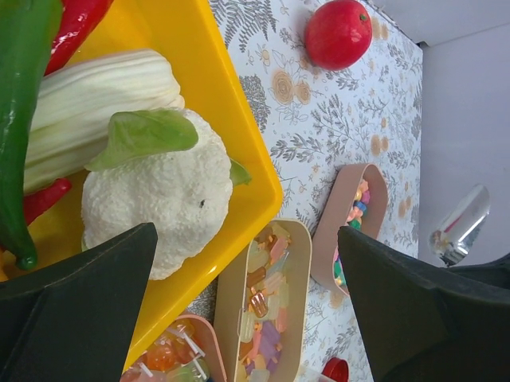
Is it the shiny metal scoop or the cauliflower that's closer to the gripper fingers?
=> The cauliflower
